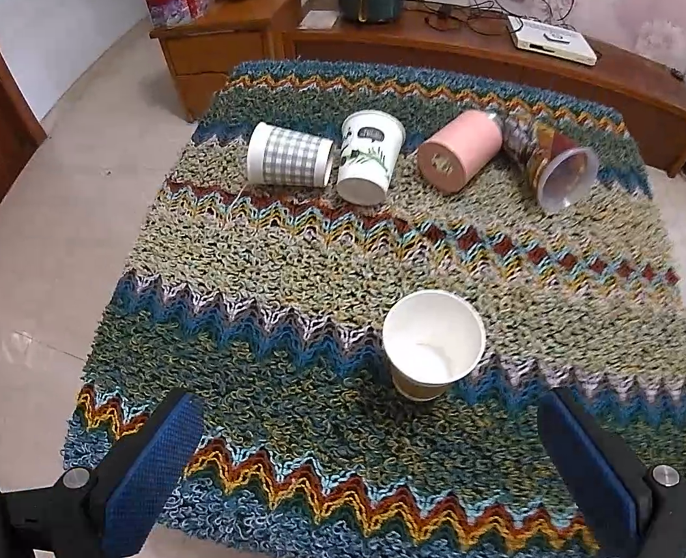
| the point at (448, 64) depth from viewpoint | 48.6 in |
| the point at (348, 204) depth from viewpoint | 17.3 in |
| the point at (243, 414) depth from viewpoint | 13.2 in |
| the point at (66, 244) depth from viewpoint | 50.9 in |
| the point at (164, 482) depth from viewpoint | 3.4 in |
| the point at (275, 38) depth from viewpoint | 47.4 in |
